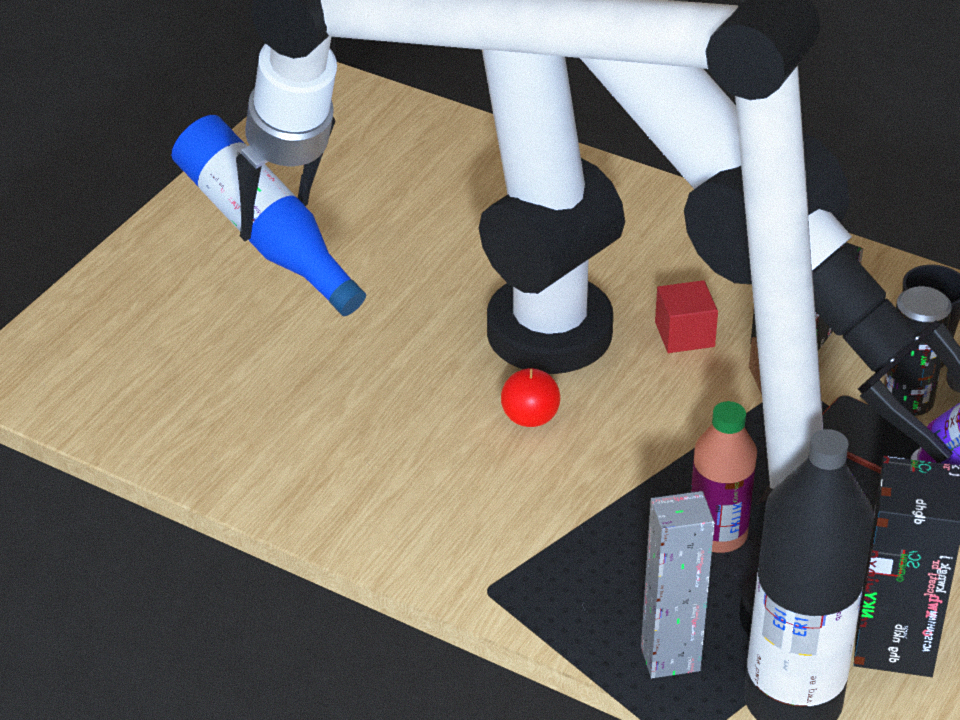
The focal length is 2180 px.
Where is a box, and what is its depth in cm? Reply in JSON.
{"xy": [676, 583], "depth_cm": 187.1}
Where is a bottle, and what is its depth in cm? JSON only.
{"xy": [726, 474], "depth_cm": 199.8}
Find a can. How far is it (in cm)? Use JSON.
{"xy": [921, 363], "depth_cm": 215.5}
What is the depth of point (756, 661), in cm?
187.5
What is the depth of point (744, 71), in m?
1.611
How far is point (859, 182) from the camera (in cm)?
357.1
